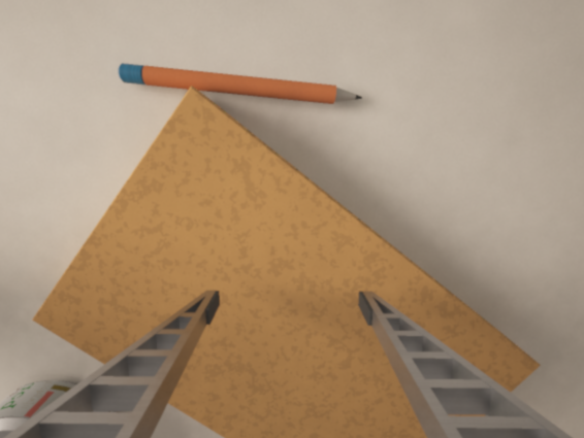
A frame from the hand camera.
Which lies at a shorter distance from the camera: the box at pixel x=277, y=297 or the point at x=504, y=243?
The box at pixel x=277, y=297 is in front.

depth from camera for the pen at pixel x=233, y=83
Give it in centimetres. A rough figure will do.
Close to 14 centimetres.

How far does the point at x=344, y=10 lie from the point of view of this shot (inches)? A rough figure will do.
I'd estimate 6 inches.

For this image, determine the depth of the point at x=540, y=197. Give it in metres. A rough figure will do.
Approximately 0.17 metres.

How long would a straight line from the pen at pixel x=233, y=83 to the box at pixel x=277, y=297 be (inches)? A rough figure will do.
roughly 4 inches

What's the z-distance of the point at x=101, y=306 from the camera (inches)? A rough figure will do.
It's about 6 inches away.

